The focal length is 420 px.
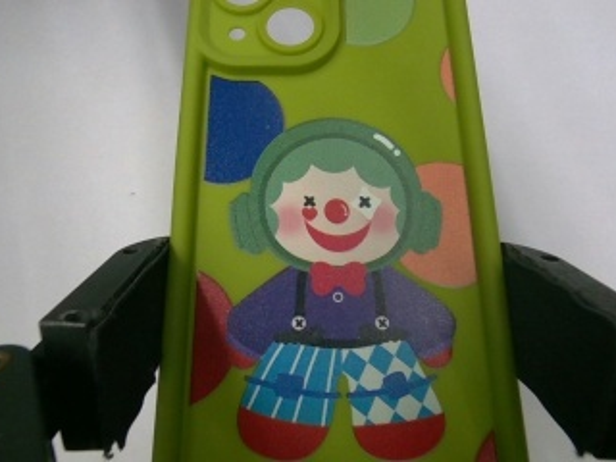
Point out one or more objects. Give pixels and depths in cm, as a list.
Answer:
- phone case [335, 251]: 8.2 cm

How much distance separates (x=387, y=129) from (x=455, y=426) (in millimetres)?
59

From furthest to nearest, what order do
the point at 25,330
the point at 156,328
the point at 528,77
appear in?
the point at 528,77, the point at 25,330, the point at 156,328

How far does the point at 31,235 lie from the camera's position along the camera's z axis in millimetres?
168

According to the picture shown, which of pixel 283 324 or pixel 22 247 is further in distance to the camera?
pixel 22 247

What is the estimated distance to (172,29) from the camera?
20.4cm

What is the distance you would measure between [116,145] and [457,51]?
14.8cm

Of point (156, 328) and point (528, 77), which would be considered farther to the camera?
point (528, 77)

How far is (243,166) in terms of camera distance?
0.087 m

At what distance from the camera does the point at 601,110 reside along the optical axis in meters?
0.198

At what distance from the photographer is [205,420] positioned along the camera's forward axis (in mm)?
75

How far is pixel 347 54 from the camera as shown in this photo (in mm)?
94

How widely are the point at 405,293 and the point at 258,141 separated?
4.3cm

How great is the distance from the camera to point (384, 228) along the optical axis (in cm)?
8.4

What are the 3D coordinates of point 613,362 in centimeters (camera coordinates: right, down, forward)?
(4.2, 1.8, 5.9)

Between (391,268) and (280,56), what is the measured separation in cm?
5.1

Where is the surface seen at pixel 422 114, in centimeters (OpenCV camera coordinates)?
(2.4, -2.5, 9.1)

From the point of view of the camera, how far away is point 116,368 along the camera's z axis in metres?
0.062
